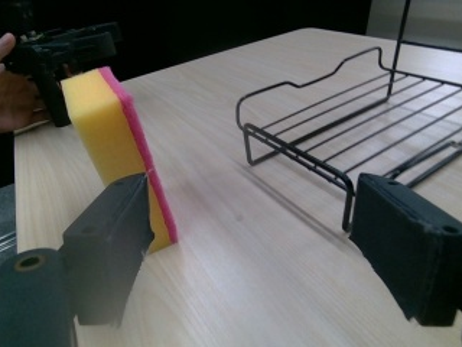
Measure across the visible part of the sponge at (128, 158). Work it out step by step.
True span ≈ 2.9 cm
Edges: (97, 169), (149, 151)
Span in pixels = √((149 - 97)² + (169 - 151)²) = 55 px
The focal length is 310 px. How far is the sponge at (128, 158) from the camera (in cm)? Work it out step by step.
Distance from the camera = focal length · true span / span in pixels = 310 · 2.9 / 55 = 16.3 cm
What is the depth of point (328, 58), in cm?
49.3
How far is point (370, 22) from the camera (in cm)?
128.9
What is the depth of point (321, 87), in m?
0.405
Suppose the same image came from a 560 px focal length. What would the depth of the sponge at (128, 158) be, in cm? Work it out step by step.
Distance from the camera = focal length · true span / span in pixels = 560 · 2.9 / 55 = 29.5 cm
